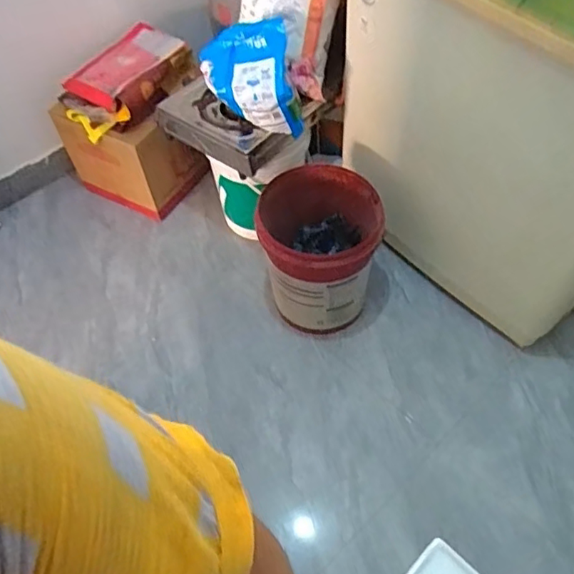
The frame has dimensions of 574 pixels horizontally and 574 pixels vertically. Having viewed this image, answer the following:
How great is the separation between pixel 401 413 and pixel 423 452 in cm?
12.1

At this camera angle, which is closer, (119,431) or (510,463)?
(119,431)

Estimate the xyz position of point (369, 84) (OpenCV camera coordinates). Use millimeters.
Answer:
(215, -506, 1415)

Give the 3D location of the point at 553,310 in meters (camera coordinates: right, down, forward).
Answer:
(0.658, 0.058, 1.287)

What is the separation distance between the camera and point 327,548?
1185 mm

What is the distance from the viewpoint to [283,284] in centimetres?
136.2

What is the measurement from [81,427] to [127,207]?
5.698ft

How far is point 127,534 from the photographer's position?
19.3cm

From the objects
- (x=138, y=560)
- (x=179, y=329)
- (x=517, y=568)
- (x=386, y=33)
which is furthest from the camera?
(x=179, y=329)

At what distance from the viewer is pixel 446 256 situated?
1478 millimetres

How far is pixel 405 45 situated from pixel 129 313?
3.226 feet

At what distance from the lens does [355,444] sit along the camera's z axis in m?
1.327

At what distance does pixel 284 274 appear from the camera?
1.329 meters

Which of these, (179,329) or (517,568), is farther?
(179,329)

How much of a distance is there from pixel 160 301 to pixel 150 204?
0.394m

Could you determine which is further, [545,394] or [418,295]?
[418,295]

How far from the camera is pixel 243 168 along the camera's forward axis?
1427mm

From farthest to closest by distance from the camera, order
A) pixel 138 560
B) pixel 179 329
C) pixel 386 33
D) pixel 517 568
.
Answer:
pixel 179 329 → pixel 386 33 → pixel 517 568 → pixel 138 560

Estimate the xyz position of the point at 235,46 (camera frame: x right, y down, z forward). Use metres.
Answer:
(-0.108, -0.531, 1.291)

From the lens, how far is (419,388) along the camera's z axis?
4.746 ft

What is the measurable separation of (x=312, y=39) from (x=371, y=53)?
149 millimetres

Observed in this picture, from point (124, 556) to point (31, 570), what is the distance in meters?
0.039

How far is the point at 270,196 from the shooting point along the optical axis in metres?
1.435
